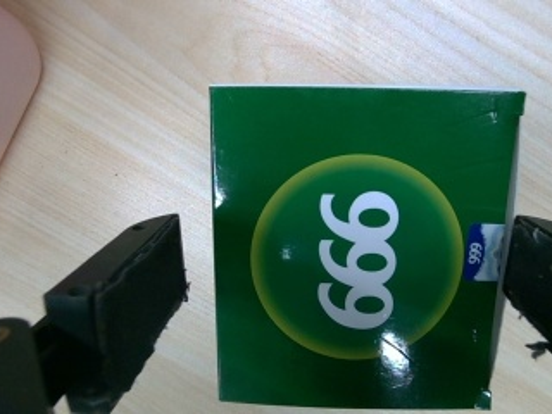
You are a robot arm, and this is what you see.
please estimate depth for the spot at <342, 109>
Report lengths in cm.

8.7

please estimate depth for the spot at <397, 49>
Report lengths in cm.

15.3

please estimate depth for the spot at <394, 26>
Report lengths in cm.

15.2

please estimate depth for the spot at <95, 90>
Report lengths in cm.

17.0

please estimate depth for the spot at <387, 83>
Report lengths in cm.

15.6

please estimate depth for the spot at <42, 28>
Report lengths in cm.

16.8

